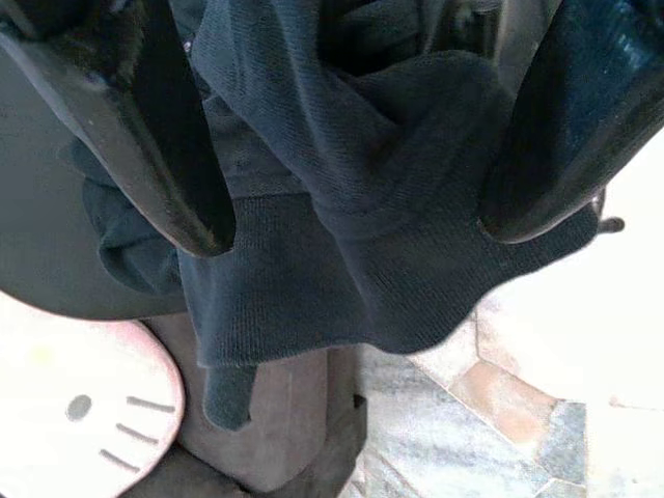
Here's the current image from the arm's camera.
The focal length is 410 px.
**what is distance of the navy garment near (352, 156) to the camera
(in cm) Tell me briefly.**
9.3 cm or so.

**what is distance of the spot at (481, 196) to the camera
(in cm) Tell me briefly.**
10.2 cm or so.

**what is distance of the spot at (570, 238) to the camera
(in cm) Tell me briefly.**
10.6 cm or so.

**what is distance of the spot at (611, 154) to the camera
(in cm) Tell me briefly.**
6.6 cm or so.

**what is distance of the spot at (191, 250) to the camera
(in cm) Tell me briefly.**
9.6 cm or so.

